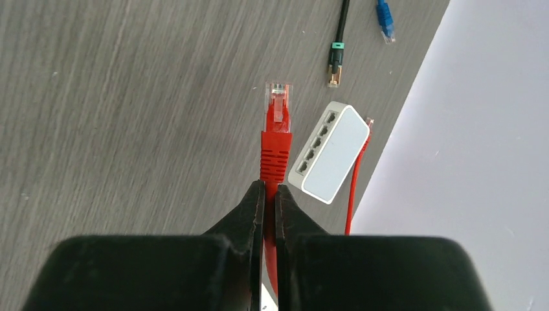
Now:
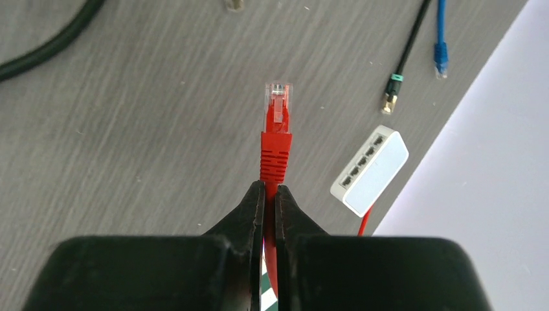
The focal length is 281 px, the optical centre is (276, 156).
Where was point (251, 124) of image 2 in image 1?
[166, 115]
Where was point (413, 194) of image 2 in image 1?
[387, 172]
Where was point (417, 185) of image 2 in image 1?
[390, 162]
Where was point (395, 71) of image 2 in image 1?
[335, 39]
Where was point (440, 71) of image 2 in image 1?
[387, 35]
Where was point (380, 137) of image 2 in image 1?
[332, 113]
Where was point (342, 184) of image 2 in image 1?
[299, 171]
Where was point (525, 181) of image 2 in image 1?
[495, 140]
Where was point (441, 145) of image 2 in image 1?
[407, 116]
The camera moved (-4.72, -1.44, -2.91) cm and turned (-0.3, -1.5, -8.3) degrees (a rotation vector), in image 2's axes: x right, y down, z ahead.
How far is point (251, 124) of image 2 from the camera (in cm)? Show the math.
Match in image 1: (166, 115)
Lens distortion: small
With the camera's turn undone = (166, 115) rotated by (0.3, 1.5, 8.3) degrees = (181, 99)
Disparity in x = 181 - 251 = -70 px
Pixels from centre = 181 - 276 = -95 px
Depth = (focal length · move right - pixels from centre · move ahead) / disparity = (281 · (-4.72) - (-95) · (-2.91)) / (-70) = (-1326.32 - 276.45) / (-70) = -1602.77 / (-70) = 22.9 cm
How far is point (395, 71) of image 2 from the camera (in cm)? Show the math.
Match in image 1: (335, 39)
Lens distortion: small
With the camera's turn undone = (335, 39) rotated by (0.3, 1.5, 8.3) degrees = (359, 47)
Disparity in x = 359 - 395 = -36 px
Pixels from centre = 359 - 276 = 83 px
Depth = (focal length · move right - pixels from centre · move ahead) / disparity = (281 · (-4.72) - 83 · (-2.91)) / (-36) = (-1326.32 - (-241.53)) / (-36) = -1084.79 / (-36) = 30.1 cm
